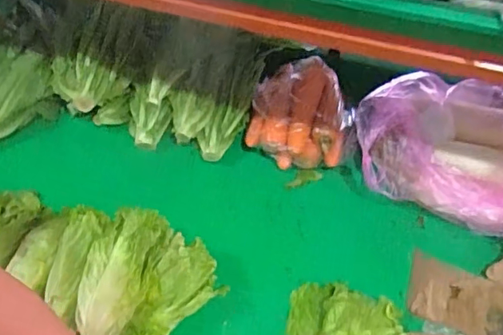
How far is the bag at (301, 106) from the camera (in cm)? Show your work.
Endpoints: (308, 56), (307, 168)
Actual span ≈ 22.7 cm
Span in the image = √((308 - 307)² + (168 - 56)²) = 112 px
Focal length ≈ 510 px
Depth = focal length × actual span / span in the image = 510 × 22.7 / 112 = 103.4 cm
